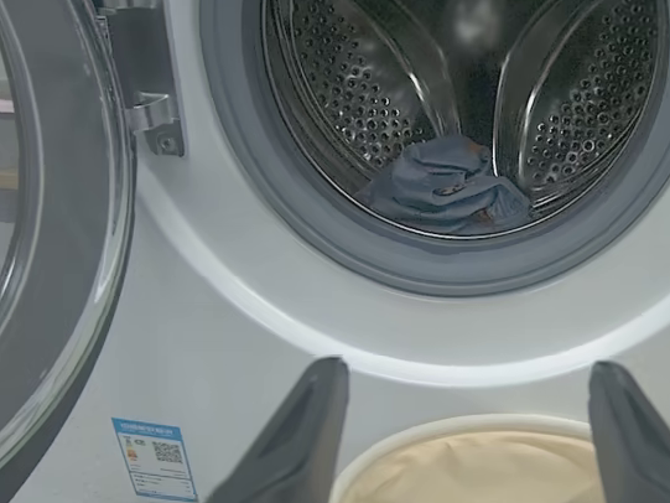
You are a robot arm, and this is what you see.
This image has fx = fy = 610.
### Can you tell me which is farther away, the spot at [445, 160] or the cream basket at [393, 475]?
the spot at [445, 160]

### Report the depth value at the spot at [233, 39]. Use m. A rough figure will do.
0.44 meters

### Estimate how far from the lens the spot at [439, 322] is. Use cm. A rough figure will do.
51 centimeters

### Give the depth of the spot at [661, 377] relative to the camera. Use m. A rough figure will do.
0.45 meters

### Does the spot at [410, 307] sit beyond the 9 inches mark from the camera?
yes

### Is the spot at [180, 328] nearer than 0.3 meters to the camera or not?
no

